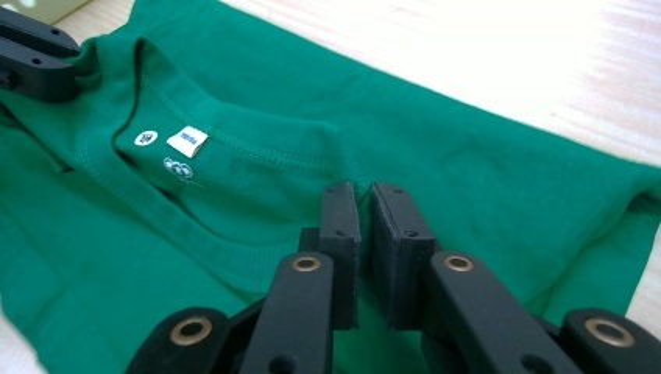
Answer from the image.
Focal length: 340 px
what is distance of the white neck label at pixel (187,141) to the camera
Approximately 5.7 inches.

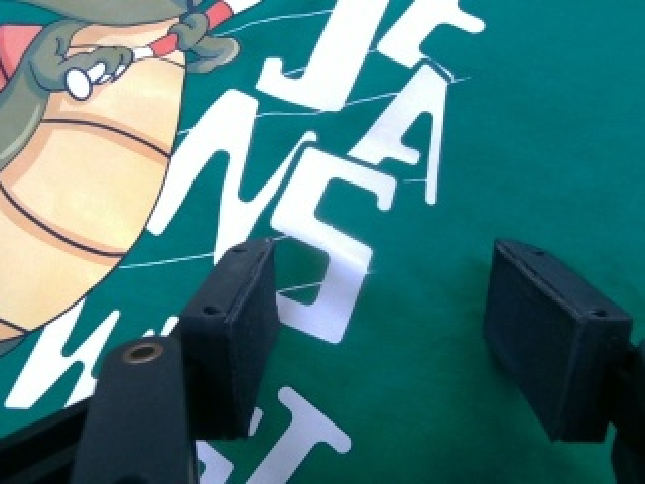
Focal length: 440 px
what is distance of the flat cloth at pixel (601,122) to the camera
Approximately 4.5 inches.

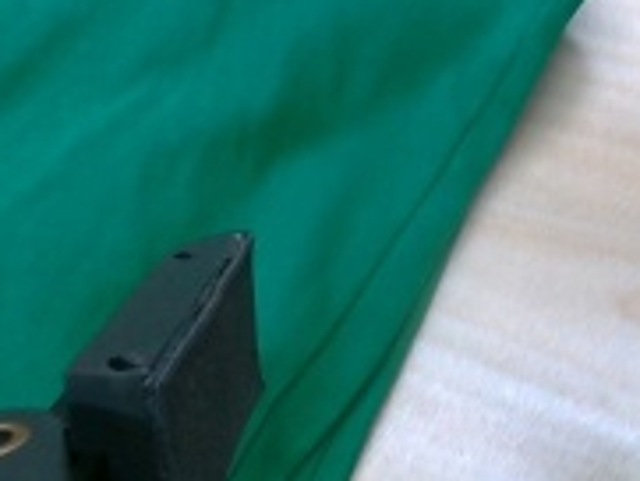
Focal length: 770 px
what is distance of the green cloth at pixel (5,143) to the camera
Approximately 7.2 inches.

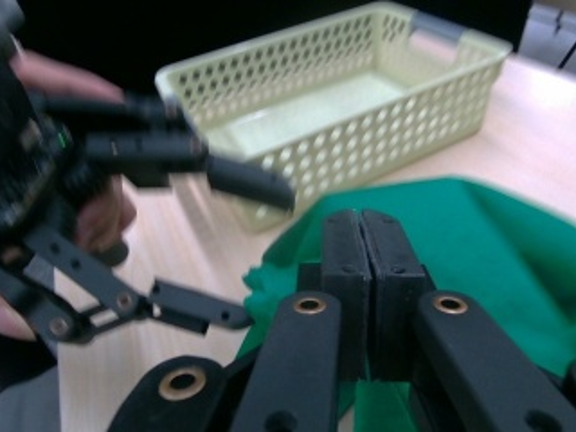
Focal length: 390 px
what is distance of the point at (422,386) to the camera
Approximately 2.7 inches.

